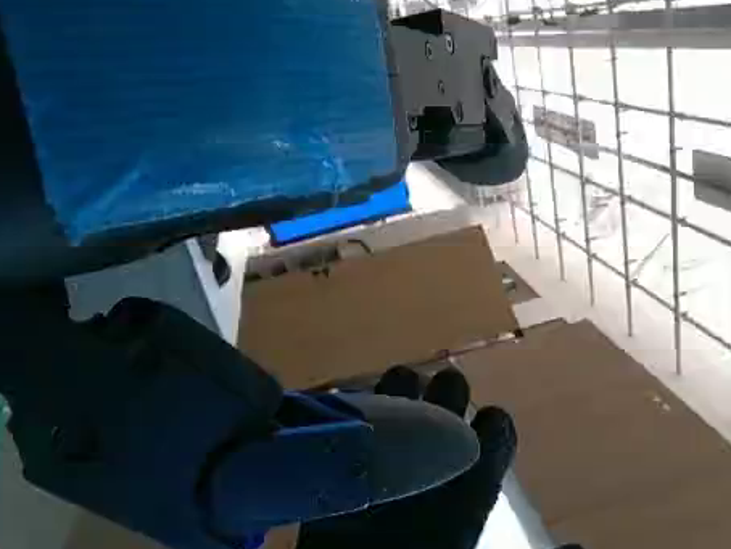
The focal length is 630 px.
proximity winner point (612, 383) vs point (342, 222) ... Point (342, 222).
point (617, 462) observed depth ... 2.3 m.
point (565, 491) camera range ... 2.2 m.
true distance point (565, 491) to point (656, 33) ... 2.3 m.
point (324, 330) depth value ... 3.4 m.
